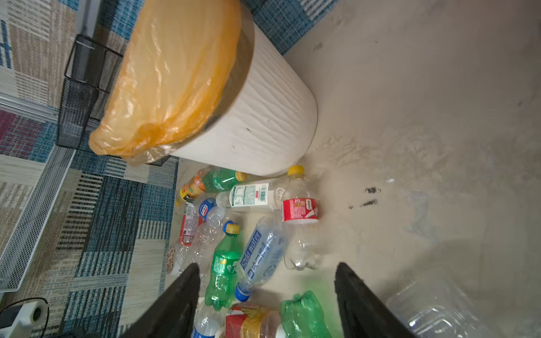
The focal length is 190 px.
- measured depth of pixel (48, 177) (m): 0.576
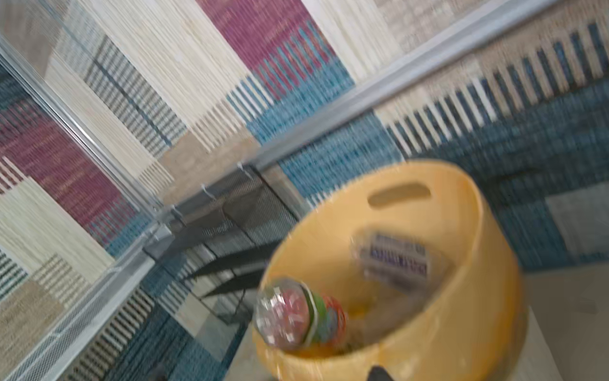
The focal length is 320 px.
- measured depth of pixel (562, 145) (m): 0.471
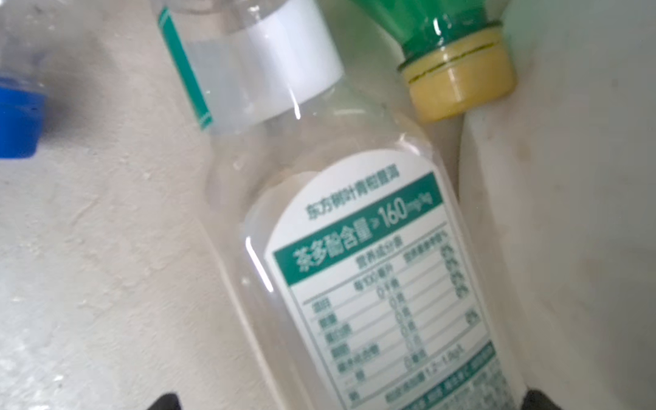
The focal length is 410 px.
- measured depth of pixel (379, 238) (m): 0.085
